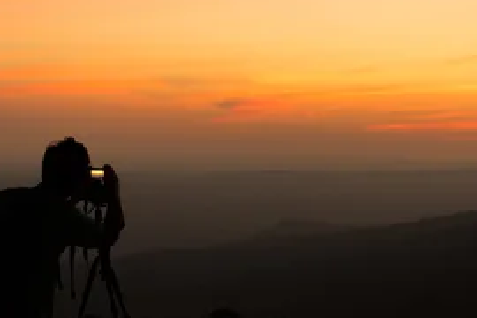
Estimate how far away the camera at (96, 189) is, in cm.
591.8
